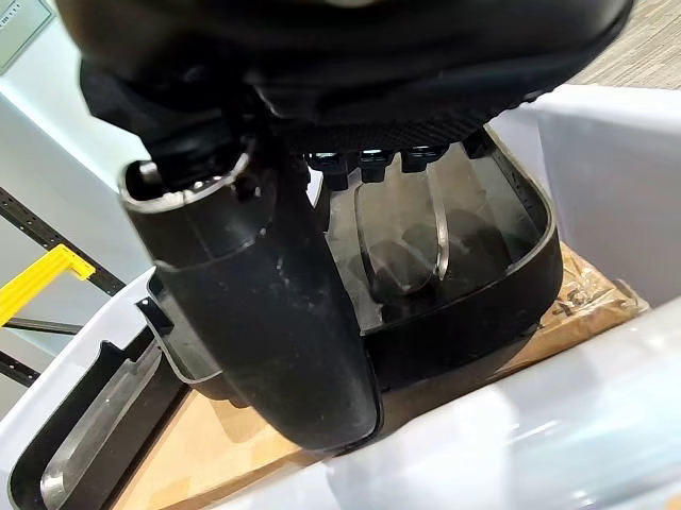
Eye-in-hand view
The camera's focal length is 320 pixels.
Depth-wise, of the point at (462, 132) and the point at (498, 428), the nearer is the point at (462, 132).
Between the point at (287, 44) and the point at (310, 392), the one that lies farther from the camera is the point at (310, 392).
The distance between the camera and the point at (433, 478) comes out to 9 centimetres.
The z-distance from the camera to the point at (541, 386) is 10 centimetres.
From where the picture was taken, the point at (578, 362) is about 10 centimetres away.
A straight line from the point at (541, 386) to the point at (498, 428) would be 2 centimetres long.
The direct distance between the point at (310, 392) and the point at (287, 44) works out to 7 centimetres.
